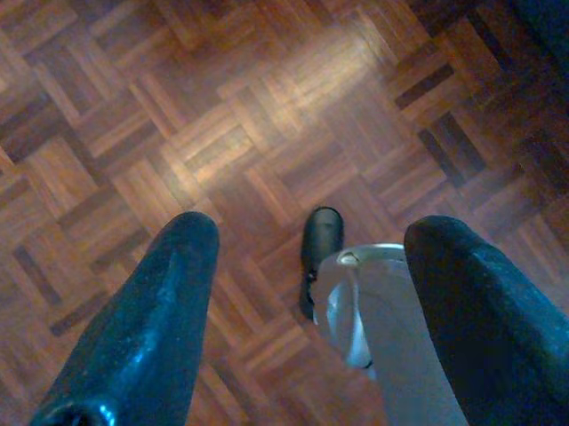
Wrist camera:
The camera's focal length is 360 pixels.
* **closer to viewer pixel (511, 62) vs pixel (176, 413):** Pixel (176, 413).
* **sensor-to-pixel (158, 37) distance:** 66.3 centimetres.
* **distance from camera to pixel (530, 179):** 64.1 centimetres.
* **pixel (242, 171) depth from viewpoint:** 65.3 centimetres.
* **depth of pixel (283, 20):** 65.3 centimetres.
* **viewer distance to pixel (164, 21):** 66.2 centimetres.
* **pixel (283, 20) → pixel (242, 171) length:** 28.8 centimetres.
